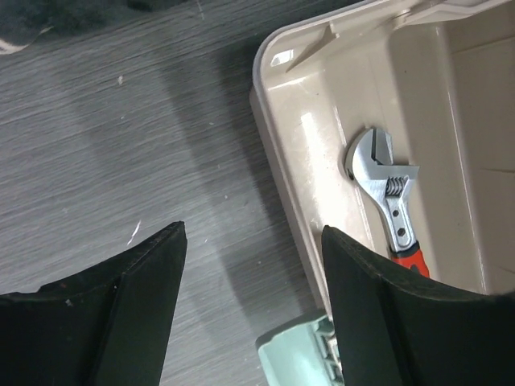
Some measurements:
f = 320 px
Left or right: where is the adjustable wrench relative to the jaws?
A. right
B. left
A.
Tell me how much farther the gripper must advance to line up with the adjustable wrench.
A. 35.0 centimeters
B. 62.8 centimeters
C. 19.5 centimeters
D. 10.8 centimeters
D.
